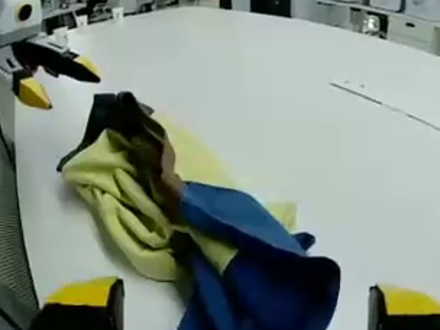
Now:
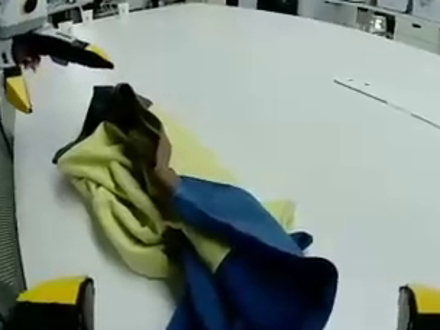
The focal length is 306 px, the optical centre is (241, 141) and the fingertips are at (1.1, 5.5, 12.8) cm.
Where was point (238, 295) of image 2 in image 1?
[246, 295]
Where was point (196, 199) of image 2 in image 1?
[202, 203]
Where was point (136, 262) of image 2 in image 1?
[145, 266]
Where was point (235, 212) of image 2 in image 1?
[239, 214]
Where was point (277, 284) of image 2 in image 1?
[283, 283]
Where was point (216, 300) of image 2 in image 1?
[224, 300]
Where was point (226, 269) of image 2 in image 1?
[233, 271]
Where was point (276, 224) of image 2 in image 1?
[278, 225]
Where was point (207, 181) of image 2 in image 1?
[211, 186]
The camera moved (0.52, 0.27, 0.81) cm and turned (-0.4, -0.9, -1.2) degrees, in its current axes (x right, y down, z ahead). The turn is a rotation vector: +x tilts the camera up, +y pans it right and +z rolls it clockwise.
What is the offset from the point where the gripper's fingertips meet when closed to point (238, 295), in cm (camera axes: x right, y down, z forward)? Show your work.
Match in image 1: (246, 295)
Lens distortion: significant, but it mostly cancels in the depth
With the camera's turn undone = (246, 295) rotated by (0.4, 0.9, 1.2) degrees = (248, 292)
Parallax in x = 248 - 238 = 10 px
Pixels from centre = 248 - 241 = 7 px
Depth = (focal length × move right - pixels from centre × move ahead) / parallax = (306 × 0.52 - 7 × 0.81) / 10 = (159.12 - 5.67) / 10 = 153.45 / 10 = 15.3 cm
Right of the camera ≈ -0.2 cm
Down from the camera ≈ 8.5 cm
From the fingertips = (right, down, depth) - fingertips = (-0.2, 8.5, 15.3) - (1.1, 5.5, 12.8) = (-1.3, 3.0, 2.5) cm
Is that point where the fingertips would close? no
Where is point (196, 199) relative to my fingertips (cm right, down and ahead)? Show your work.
Match in image 1: (202, 203)
Lens distortion: small
With the camera's turn undone = (202, 203) rotated by (0.4, 0.9, 1.2) degrees = (206, 200)
Parallax in x = 206 - 196 = 10 px
Pixels from centre = 206 - 241 = -35 px
Depth = (focal length × move right - pixels from centre × move ahead) / parallax = (306 × 0.52 - (-35) × 0.81) / 10 = (159.12 - (-28.35)) / 10 = 187.47 / 10 = 18.7 cm
Right of the camera = (x - centre x) × depth / focal length = (196 - 241) × 18.7 / 306 = -2.8 cm
Down from the camera = (y - centre y) × depth / focal length = (199 - 141) × 18.7 / 306 = 3.5 cm
From the fingertips = (right, down, depth) - fingertips = (-2.8, 3.5, 18.7) - (1.1, 5.5, 12.8) = (-3.9, -2.0, 5.9) cm
Is that point where the fingertips would close? no
